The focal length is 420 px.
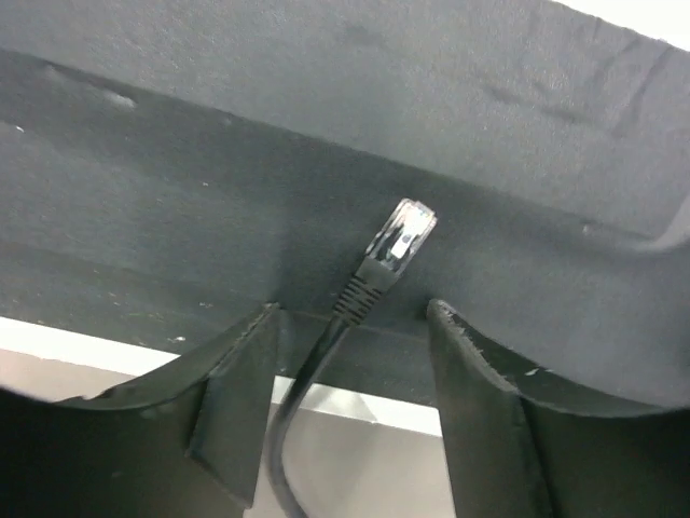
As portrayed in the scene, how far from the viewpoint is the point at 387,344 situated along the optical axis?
0.525 ft

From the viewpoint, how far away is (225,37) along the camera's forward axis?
0.387 ft

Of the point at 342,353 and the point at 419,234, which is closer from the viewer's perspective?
the point at 419,234

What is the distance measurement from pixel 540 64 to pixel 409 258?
71 mm

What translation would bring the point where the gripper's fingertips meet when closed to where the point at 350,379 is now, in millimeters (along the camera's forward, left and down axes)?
(16, 1, 28)

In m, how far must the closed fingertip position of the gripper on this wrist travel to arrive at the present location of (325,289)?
0.013

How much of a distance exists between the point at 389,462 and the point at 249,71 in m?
0.159

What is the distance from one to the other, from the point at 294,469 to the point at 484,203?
0.133 meters

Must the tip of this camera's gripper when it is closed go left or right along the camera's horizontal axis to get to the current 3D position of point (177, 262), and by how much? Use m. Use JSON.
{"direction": "left", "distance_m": 0.060}

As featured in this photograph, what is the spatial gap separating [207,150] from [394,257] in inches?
2.70

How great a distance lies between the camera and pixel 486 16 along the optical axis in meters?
0.119

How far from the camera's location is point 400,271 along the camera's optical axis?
146 millimetres

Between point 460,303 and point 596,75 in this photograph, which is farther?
point 460,303

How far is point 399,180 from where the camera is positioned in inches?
5.29

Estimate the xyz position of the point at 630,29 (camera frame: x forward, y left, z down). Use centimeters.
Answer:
(12.2, -8.2, -6.8)

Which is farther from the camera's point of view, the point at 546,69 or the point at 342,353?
the point at 342,353

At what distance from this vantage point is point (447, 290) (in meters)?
0.149

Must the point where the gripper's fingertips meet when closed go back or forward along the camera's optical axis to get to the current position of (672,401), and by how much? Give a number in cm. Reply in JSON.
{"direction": "forward", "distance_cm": 2.3}

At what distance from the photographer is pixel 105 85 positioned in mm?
121

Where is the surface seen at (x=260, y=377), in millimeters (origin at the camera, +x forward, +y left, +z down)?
(118, 25, 33)

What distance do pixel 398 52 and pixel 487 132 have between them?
3.6 centimetres

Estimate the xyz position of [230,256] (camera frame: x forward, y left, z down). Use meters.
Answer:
(0.142, 0.040, -0.001)

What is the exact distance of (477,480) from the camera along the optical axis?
89 millimetres

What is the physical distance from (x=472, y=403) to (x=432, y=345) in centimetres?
4.7

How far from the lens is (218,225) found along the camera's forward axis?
0.137 metres
